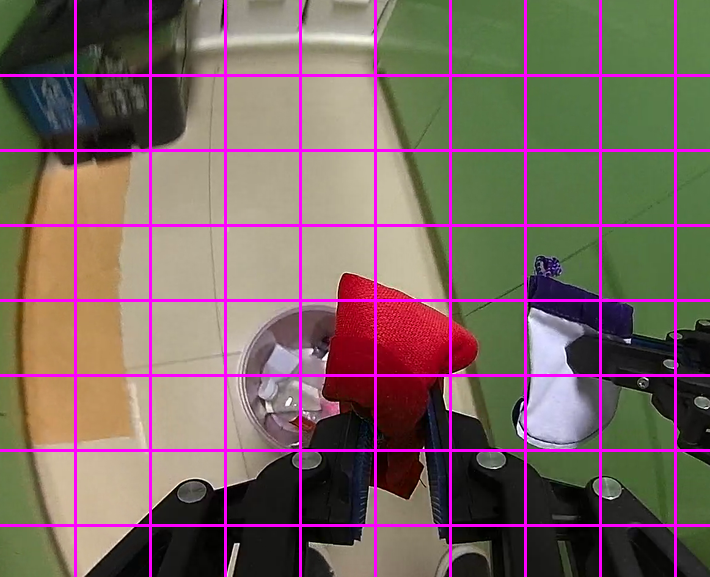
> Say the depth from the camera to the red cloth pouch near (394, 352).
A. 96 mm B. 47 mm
A
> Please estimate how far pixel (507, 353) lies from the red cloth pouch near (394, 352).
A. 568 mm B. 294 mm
A
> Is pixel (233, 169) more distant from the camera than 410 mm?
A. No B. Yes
B
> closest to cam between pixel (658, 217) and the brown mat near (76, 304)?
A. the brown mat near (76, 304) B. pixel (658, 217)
B
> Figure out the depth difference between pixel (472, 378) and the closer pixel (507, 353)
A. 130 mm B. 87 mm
A
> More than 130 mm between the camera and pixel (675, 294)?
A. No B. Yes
B
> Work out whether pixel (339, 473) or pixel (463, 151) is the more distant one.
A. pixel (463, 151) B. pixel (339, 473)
A
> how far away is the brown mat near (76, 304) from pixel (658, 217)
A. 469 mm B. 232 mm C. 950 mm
C
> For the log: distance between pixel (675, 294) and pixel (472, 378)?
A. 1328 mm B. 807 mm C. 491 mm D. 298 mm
C
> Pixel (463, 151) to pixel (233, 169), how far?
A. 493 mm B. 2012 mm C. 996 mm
A
